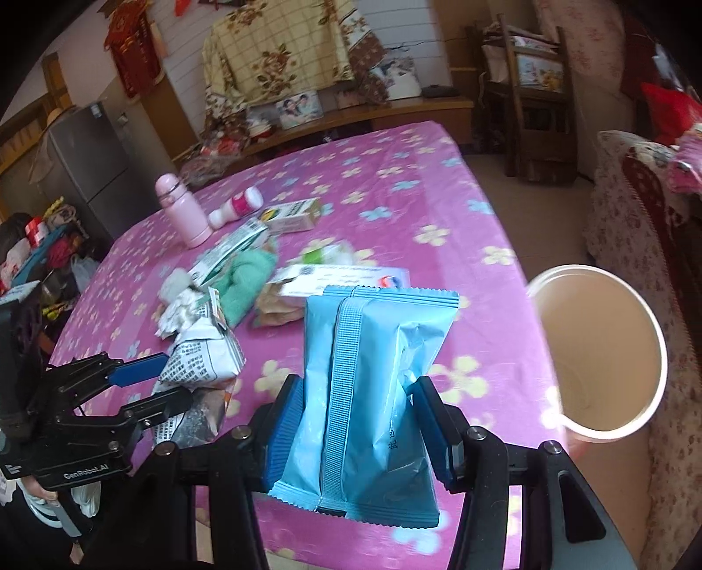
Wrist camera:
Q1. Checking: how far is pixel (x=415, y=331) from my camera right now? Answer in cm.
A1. 11.7 centimetres

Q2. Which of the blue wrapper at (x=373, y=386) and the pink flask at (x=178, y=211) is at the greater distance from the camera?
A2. the pink flask

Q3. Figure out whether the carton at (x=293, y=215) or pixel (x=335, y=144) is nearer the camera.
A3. the carton at (x=293, y=215)

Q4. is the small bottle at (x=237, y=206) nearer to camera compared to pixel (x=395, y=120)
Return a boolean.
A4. true

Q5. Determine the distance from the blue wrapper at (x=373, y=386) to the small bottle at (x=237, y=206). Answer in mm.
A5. 477 millimetres

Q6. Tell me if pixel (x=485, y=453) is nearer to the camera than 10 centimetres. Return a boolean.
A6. true

